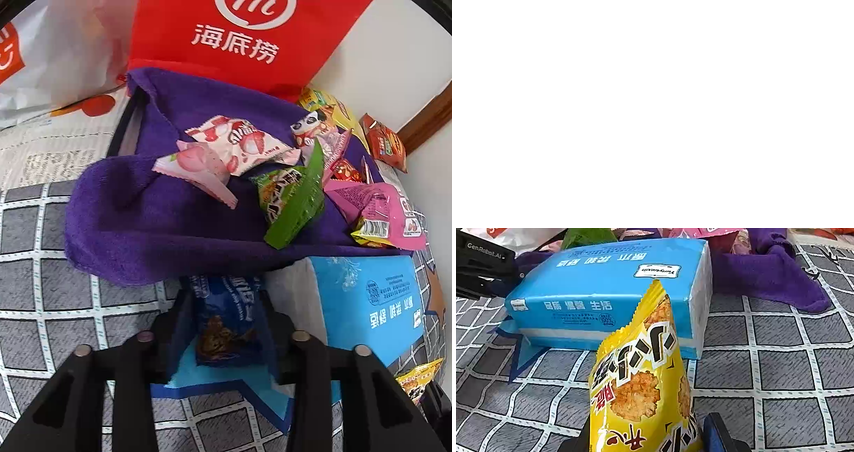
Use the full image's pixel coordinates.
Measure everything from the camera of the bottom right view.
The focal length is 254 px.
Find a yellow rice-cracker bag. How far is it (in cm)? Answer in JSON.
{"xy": [642, 398], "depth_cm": 8.9}
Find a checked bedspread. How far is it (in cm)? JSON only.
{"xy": [814, 369], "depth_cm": 14.4}
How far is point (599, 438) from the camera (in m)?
0.09
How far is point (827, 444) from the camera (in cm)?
10.7
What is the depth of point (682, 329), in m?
0.15
